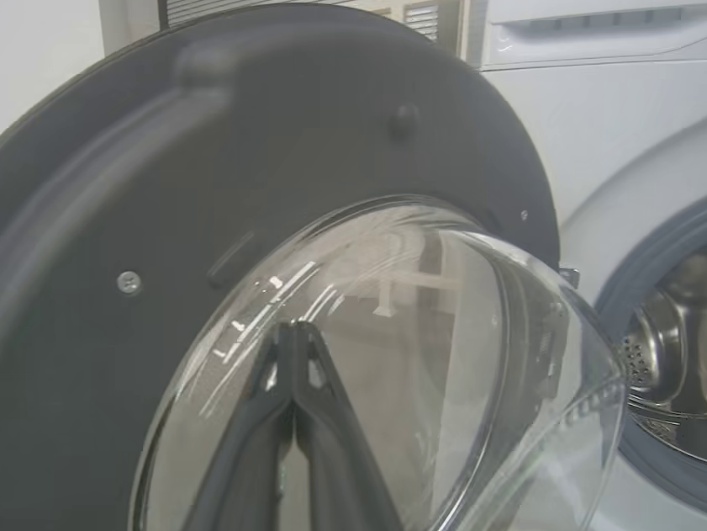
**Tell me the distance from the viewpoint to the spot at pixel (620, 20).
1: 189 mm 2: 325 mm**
2

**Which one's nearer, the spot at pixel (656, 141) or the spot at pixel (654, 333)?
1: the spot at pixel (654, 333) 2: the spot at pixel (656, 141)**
2

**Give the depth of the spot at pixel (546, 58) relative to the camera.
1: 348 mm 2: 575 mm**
1

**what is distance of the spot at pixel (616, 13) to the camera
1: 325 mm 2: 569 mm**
1

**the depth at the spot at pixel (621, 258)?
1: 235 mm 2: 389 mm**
2

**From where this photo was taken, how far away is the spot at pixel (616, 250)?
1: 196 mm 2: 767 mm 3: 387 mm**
3

